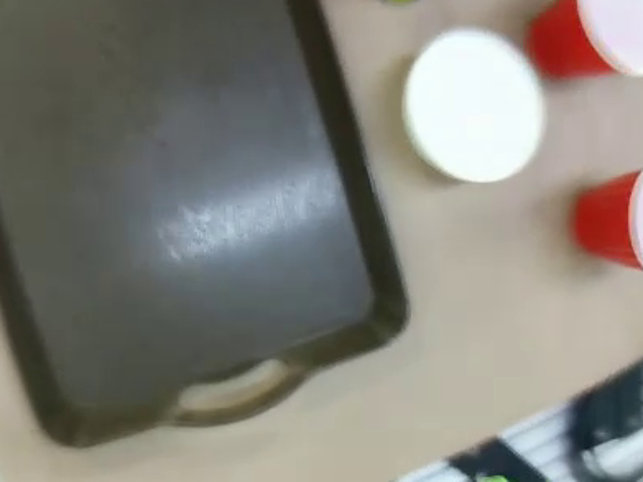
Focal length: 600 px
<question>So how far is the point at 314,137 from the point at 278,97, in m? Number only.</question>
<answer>0.041</answer>
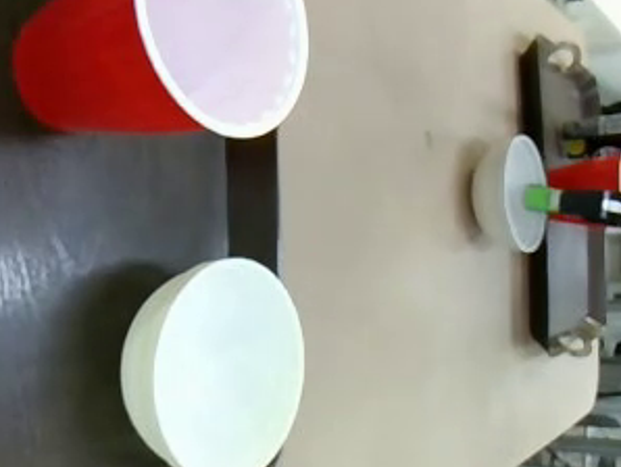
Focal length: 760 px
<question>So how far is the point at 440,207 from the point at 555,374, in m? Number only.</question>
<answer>0.400</answer>
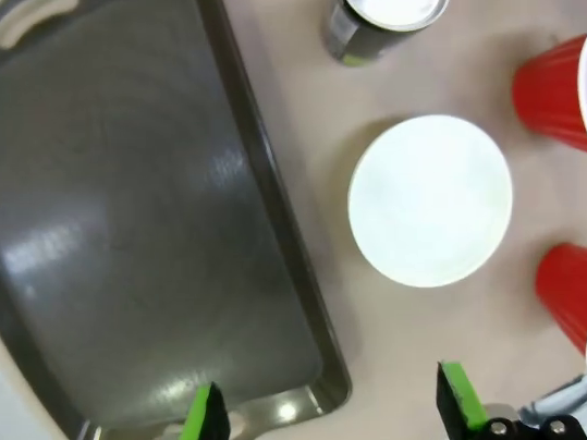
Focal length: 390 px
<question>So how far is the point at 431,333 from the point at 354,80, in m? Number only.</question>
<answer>0.229</answer>
